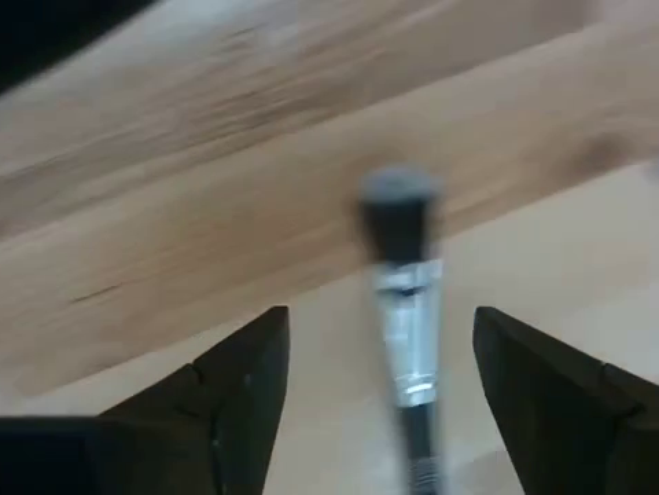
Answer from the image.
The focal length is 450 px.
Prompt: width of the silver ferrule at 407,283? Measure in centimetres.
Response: 1.8 cm

